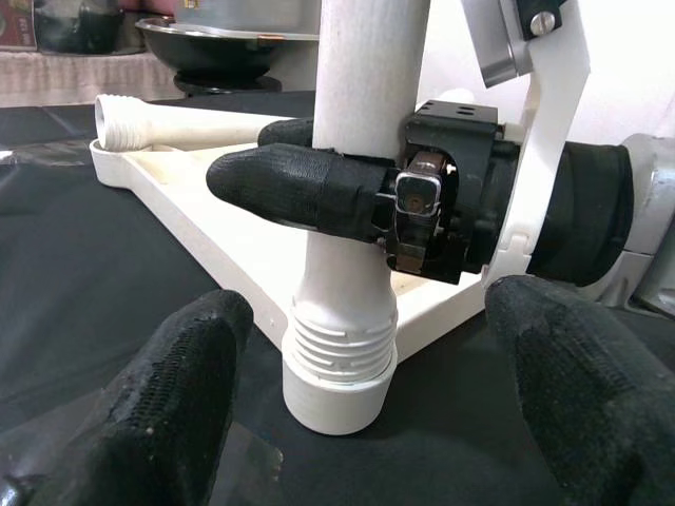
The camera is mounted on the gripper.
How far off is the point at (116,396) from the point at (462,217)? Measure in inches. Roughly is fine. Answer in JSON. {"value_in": 4}
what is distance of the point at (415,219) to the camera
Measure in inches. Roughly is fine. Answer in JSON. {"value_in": 4}
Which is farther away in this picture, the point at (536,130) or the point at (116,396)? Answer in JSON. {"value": "point at (536,130)"}
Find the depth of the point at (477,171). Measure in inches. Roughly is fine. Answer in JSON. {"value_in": 5}
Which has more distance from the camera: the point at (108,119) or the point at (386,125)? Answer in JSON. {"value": "point at (108,119)"}
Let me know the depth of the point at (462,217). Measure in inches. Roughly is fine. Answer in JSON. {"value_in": 5}
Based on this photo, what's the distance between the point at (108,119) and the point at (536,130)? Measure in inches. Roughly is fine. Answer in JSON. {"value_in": 14}
